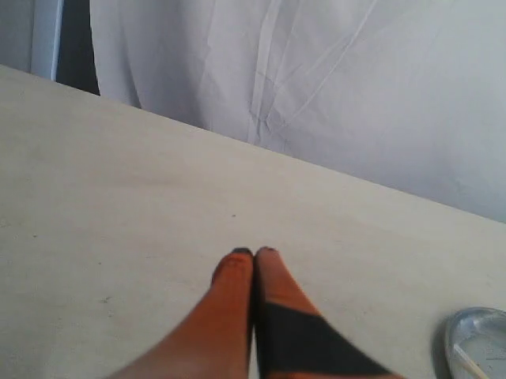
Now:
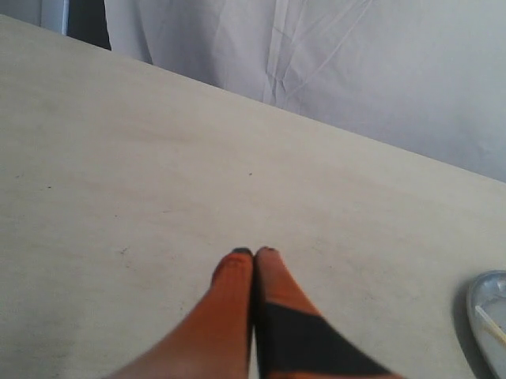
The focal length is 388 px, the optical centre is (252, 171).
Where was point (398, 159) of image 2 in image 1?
[378, 196]
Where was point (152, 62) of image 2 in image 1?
[141, 107]
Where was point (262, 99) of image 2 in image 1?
[246, 140]
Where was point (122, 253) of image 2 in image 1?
[104, 301]
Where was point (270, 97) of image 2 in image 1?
[255, 137]
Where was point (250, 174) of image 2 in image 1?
[233, 215]
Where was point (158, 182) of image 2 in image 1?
[142, 227]
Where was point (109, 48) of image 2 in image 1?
[98, 93]
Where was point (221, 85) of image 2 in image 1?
[207, 127]
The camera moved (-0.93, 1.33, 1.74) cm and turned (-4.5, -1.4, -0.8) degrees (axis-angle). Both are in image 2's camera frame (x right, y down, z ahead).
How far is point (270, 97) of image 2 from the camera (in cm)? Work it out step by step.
In image 1: (255, 137)
Lens distortion: small
Without the rotation = (255, 137) rotated by (4.5, 1.4, 0.8) degrees = (265, 106)
Shift in y = 106 − 97 = 9 px, too small to triangulate
Depth by eye ≈ 79.8 cm
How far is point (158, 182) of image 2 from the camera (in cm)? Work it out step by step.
In image 1: (142, 227)
Lens distortion: small
Without the rotation = (142, 227) rotated by (4.5, 1.4, 0.8) degrees = (152, 194)
Shift in y = 194 − 182 = 12 px
Pixels from centre = 194 − 171 = 23 px
Depth = (focal length × move down − pixels from centre × move ahead) ÷ shift = (388 × 1.33 − 23 × 1.74) ÷ 12 = (516.04 − 40.02) ÷ 12 = 476.02 ÷ 12 = 39.7 cm
